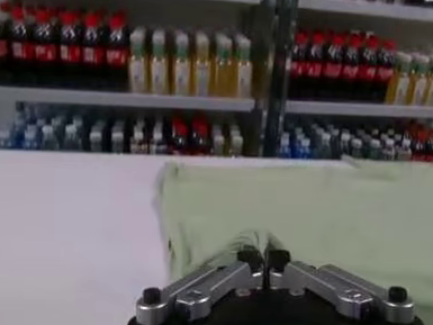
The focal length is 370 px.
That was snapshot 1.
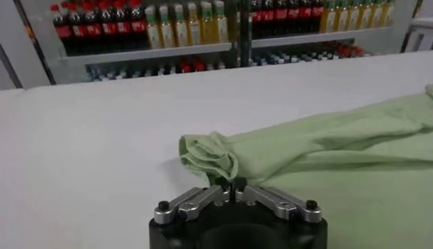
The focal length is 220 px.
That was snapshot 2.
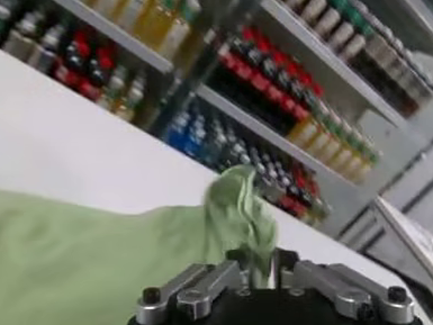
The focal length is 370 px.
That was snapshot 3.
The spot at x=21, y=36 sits 1.11 meters from the camera.
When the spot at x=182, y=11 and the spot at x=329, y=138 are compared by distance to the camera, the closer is the spot at x=182, y=11.
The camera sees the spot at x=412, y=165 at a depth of 1.48 meters.
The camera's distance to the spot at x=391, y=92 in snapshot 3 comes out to 1.48 meters.
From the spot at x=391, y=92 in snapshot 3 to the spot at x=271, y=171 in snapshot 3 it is 0.59 meters.
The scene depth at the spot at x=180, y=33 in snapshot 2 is 1.10 meters.
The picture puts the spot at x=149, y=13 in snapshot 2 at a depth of 1.03 meters.
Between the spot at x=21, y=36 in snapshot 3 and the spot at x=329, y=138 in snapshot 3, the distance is 1.11 meters.
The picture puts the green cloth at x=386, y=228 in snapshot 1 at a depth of 0.46 meters.
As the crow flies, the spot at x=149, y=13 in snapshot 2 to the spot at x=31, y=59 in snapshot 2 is 1.25 meters.
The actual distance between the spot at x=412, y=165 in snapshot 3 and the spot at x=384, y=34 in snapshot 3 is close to 0.54 meters.
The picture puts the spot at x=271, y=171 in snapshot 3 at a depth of 1.51 meters.
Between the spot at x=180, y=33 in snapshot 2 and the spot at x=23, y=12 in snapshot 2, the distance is 0.67 meters.
